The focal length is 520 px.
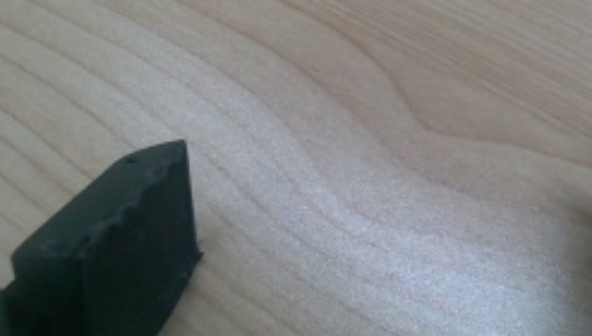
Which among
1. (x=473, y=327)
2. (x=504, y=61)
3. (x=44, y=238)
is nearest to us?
(x=44, y=238)

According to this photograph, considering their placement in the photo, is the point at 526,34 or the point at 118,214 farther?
the point at 526,34

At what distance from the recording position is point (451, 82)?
11.7cm

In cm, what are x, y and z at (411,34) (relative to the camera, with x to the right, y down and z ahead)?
(2.8, -3.2, 12.3)

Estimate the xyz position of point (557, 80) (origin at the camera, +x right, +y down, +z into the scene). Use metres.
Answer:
(0.061, -0.020, 0.114)

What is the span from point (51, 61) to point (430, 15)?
92mm

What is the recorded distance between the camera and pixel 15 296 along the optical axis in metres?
0.065

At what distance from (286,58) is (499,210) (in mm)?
59

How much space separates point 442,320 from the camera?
3.78 inches

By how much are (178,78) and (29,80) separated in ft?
0.115

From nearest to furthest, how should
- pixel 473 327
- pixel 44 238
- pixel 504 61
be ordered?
pixel 44 238
pixel 473 327
pixel 504 61

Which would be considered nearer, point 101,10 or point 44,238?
point 44,238

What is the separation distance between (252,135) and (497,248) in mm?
56

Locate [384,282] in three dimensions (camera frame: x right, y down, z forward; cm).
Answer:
(1.7, 2.2, 10.0)

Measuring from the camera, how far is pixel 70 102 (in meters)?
0.125

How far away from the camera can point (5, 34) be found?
0.135 metres

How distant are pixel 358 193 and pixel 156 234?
0.145 ft

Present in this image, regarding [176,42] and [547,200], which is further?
[176,42]

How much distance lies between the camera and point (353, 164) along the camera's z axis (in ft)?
0.363

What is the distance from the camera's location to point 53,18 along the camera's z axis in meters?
0.136

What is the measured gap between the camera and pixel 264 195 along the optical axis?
0.110 meters

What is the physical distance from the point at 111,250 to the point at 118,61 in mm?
72

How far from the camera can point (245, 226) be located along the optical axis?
10.7cm
